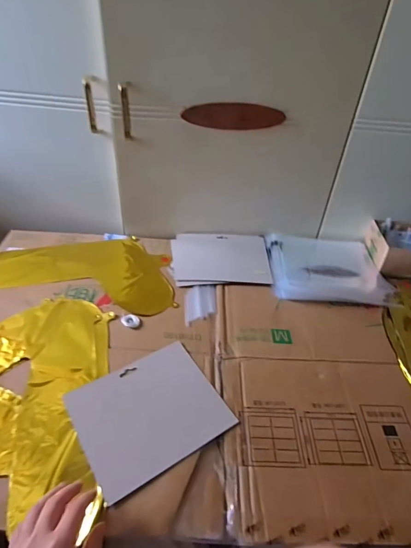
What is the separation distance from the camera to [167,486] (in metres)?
0.451

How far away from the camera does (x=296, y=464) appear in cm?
48.0

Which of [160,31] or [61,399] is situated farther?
[160,31]

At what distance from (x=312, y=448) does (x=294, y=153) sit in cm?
56.6

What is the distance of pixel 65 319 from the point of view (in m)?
0.636

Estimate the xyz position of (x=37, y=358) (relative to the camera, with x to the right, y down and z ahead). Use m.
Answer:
(-0.264, 0.133, 0.565)

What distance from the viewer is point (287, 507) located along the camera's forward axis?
445 millimetres

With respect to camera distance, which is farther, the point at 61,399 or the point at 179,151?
the point at 179,151

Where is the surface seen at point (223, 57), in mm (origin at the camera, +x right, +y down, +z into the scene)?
(33, -407, 678)

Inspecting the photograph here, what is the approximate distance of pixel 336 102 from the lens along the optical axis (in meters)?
0.690

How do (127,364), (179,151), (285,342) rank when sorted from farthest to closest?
(179,151) → (285,342) → (127,364)

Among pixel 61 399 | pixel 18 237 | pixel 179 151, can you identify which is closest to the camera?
pixel 61 399

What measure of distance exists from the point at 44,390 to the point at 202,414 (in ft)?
0.773

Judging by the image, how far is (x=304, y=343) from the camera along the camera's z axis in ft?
2.074

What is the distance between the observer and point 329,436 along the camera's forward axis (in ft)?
1.682

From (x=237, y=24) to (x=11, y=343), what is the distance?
67.8 centimetres

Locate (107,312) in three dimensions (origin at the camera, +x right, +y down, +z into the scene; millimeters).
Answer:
(-178, 70, 655)

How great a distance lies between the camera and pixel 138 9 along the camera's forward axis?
1.999 feet

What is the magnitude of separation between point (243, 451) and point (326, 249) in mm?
588

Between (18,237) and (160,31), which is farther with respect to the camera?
(18,237)

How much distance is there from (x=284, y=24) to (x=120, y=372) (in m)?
0.658

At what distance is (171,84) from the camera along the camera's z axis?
0.679 m

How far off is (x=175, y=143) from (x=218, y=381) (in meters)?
0.468
